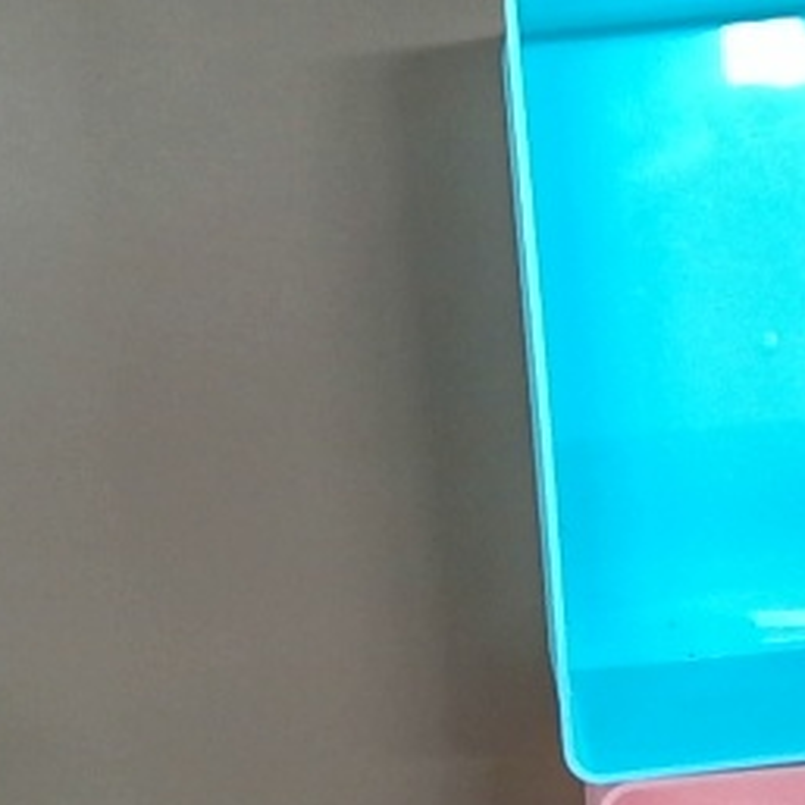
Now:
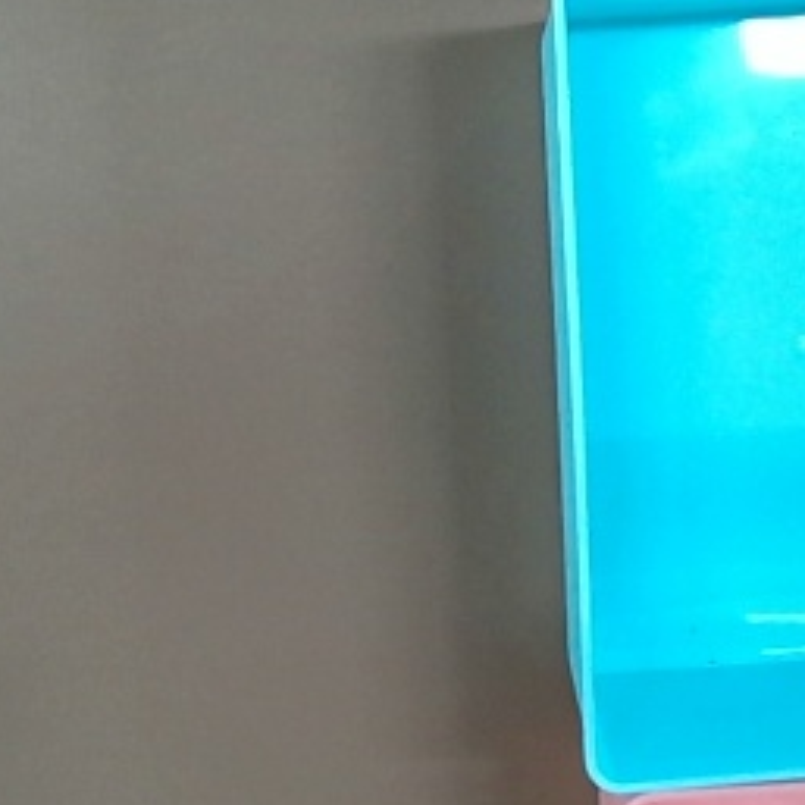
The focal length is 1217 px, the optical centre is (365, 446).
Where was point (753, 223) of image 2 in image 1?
[715, 225]
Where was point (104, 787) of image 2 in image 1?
[99, 797]
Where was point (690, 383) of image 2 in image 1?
[660, 383]
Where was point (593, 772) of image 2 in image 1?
[573, 763]
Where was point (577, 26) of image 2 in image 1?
[532, 38]
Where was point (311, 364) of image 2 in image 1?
[289, 375]
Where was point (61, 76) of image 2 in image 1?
[37, 102]
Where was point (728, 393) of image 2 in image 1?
[697, 391]
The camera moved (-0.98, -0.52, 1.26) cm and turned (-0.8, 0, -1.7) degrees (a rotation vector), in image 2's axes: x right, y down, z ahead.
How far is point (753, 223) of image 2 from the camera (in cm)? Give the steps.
In image 1: (715, 225)
Lens distortion: small
Without the rotation = (715, 225) rotated by (0.8, 0, 1.7) degrees = (723, 218)
Disparity in x = 723 - 753 = -30 px
Pixels from centre = 723 - 365 = 358 px
Depth = (focal length * move right - pixels from centre * move ahead) / disparity = (1217 * (-0.98) - 358 * 1.26) / (-30) = (-1192.66 - 451.08) / (-30) = -1643.74 / (-30) = 54.8 cm
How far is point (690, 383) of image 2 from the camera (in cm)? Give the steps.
In image 1: (660, 383)
Lens distortion: small
Without the rotation = (660, 383) rotated by (0.8, 0, 1.7) degrees = (662, 375)
Disparity in x = 662 - 690 = -28 px
Pixels from centre = 662 - 365 = 297 px
Depth = (focal length * move right - pixels from centre * move ahead) / disparity = (1217 * (-0.98) - 297 * 1.26) / (-28) = (-1192.66 - 374.22) / (-28) = -1566.88 / (-28) = 56.0 cm
